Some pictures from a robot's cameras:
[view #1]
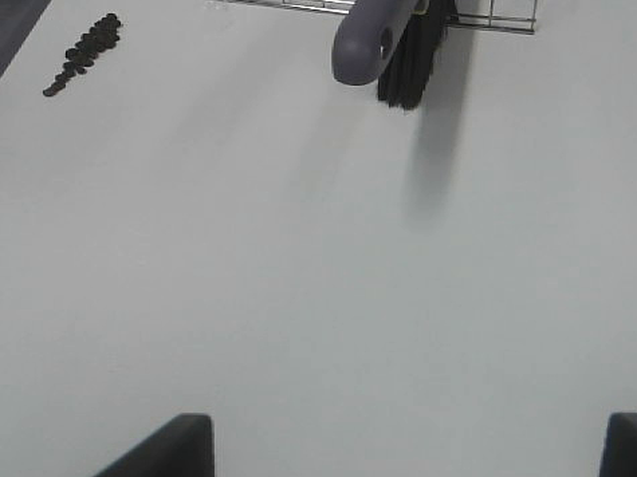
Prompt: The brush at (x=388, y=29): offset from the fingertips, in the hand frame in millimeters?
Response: My fingers reach the brush at (x=388, y=29) once I move 5 millimetres left, 72 millimetres up and 296 millimetres forward.

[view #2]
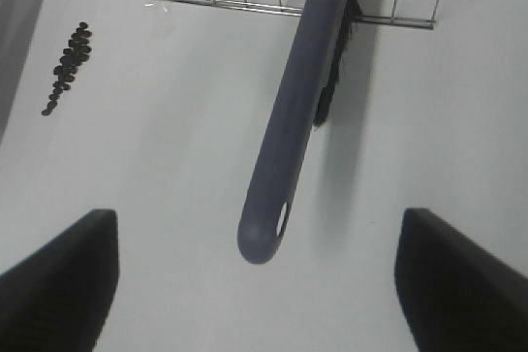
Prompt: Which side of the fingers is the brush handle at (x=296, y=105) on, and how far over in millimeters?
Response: Compared with the fingertips, the brush handle at (x=296, y=105) sits off to the side by 31 millimetres right.

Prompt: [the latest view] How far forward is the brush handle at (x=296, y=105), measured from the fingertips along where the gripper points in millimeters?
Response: The along-axis distance from the fingertips to the brush handle at (x=296, y=105) works out to 207 millimetres.

